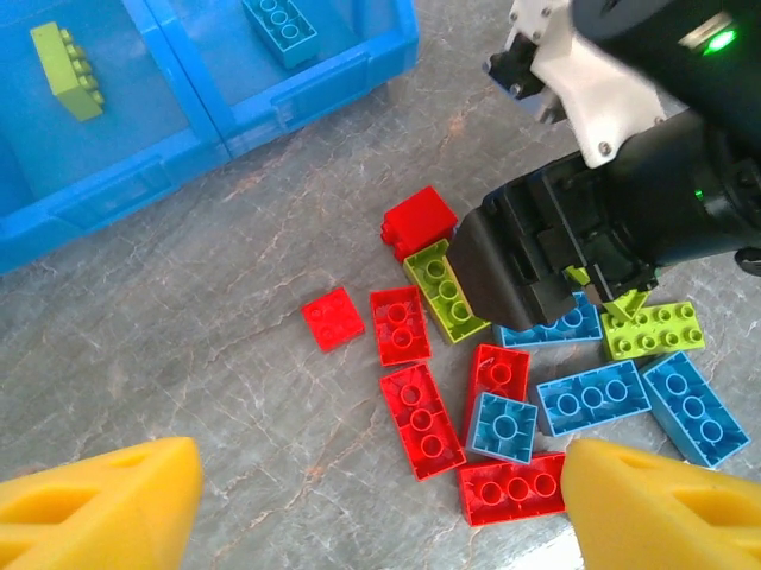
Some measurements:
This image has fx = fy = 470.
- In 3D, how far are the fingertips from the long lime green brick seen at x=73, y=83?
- 14.6 inches
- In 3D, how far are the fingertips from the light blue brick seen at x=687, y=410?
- 11.0 inches
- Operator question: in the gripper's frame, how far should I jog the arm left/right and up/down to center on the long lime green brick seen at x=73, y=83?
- 8.8 inches left, 2.3 inches up
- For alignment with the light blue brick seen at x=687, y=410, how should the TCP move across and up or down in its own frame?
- 7.6 inches right, 4.9 inches down
